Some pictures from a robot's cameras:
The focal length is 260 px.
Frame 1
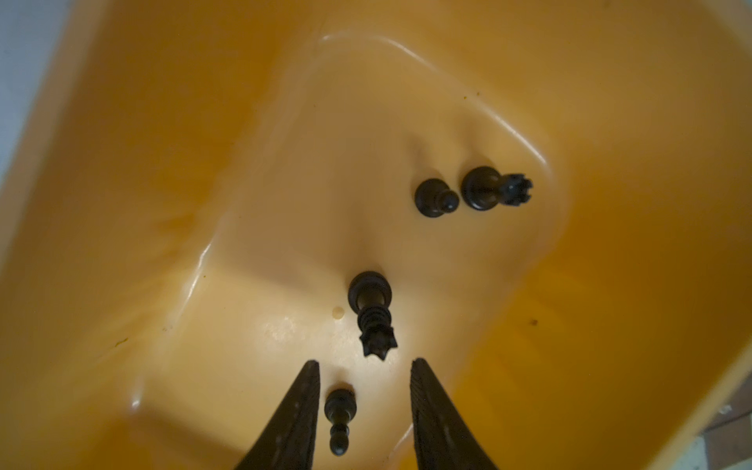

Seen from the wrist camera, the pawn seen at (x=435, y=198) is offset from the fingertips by 2.7 cm right.
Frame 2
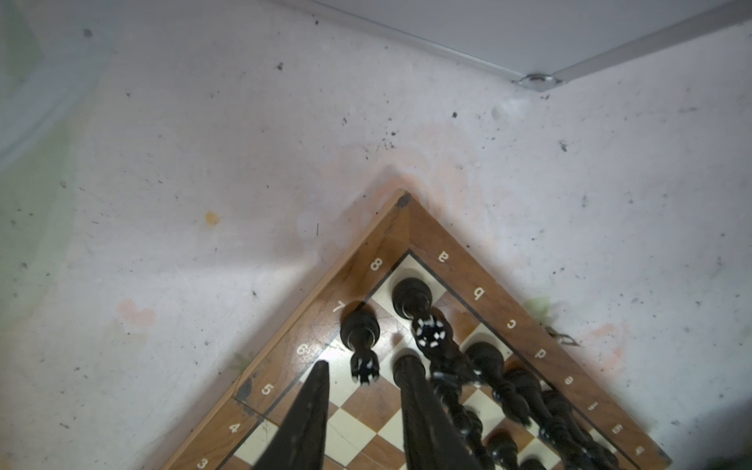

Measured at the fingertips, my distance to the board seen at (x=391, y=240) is 5.1 cm.
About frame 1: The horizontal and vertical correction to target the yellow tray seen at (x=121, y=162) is 6.1 cm left and 7.1 cm up.
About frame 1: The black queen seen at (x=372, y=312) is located 2.1 cm from the end effector's fingertips.
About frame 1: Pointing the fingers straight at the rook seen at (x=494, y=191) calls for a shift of 4.9 cm right and 5.4 cm up.
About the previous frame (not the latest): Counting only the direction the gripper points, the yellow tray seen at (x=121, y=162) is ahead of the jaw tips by 0.6 cm.
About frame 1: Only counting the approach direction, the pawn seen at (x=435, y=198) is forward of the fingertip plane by 3.2 cm.
